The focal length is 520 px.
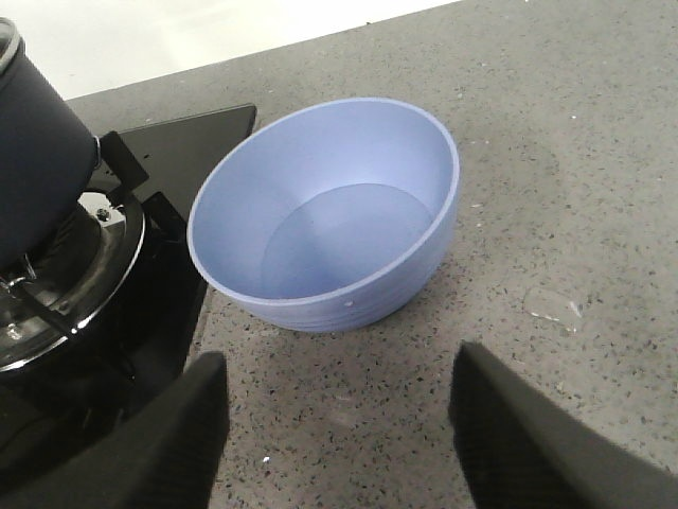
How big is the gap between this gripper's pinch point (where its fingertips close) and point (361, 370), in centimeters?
16.6

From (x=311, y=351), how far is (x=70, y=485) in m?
0.233

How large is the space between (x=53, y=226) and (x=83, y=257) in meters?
0.051

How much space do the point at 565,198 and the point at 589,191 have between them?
0.57 inches

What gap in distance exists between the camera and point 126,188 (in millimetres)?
416

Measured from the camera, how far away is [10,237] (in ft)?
1.004

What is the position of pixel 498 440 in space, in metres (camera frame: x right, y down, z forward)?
(0.027, 0.034, 0.089)

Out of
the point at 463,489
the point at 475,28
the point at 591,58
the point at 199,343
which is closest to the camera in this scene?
the point at 463,489

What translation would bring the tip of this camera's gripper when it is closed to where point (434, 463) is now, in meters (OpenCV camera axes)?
(0.041, 0.069, 0.121)

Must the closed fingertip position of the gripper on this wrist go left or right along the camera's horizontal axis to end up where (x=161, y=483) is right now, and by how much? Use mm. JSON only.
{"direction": "left", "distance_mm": 27}

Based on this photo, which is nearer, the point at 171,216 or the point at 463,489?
the point at 463,489

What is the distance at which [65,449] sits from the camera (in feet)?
0.976

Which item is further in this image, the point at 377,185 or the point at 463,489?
the point at 377,185

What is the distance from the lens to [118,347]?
0.338 meters

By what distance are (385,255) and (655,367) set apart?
14.6 centimetres

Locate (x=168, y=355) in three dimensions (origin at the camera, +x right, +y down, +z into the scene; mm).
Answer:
(-107, 69, 321)

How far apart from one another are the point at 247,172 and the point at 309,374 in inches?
5.07

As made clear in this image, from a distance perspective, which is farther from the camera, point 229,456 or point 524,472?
point 229,456

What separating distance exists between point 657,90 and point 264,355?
0.308 m

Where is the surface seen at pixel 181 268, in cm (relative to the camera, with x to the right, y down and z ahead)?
(-11.5, 1.8, 36.9)

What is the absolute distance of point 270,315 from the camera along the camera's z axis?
24.2 centimetres

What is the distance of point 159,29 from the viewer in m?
0.543

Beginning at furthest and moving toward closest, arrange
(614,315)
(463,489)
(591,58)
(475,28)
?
(475,28), (591,58), (614,315), (463,489)

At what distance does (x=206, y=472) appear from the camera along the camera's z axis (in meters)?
0.097

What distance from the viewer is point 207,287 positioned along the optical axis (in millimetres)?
354

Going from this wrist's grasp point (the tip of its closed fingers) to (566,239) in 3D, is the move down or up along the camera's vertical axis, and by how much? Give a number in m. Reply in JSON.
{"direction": "up", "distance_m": 0.034}

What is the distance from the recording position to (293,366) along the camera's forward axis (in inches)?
11.55
